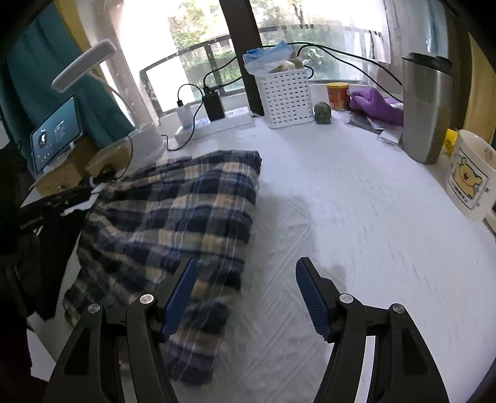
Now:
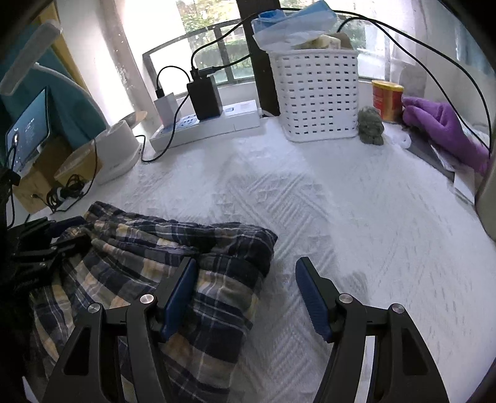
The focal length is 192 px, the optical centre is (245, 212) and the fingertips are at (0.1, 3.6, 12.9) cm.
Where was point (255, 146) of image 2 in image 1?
[250, 133]
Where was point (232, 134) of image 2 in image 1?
[234, 128]
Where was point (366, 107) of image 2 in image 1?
[319, 102]
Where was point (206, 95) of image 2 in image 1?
[215, 104]
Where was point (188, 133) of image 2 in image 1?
[203, 130]
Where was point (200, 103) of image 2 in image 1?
[211, 109]
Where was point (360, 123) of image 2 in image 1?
[315, 112]
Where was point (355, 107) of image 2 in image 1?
[309, 102]
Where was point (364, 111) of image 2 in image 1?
[317, 105]
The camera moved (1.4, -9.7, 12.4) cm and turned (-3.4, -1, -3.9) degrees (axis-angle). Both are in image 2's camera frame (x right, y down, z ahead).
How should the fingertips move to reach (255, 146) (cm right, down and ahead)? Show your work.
Match in image 1: (250, 133)
Lens distortion: too large to triangulate
Estimated depth: about 23.5 cm
Right of the camera: about 1.3 cm
Down from the camera: about -8.4 cm
From the fingertips = (right, down, depth) - fingertips = (1.3, -8.4, 23.5) - (0.1, 3.6, 12.9) = (1.2, -12.0, 10.6) cm
Between the fingers? no
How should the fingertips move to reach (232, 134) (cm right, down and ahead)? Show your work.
Match in image 1: (234, 128)
Lens distortion: too large to triangulate
Estimated depth: about 27.3 cm
Right of the camera: about -1.9 cm
Down from the camera: about -11.8 cm
From the fingertips = (right, down, depth) - fingertips = (-1.9, -11.8, 27.3) - (0.1, 3.6, 12.9) = (-2.0, -15.4, 14.4) cm
Between the fingers? no
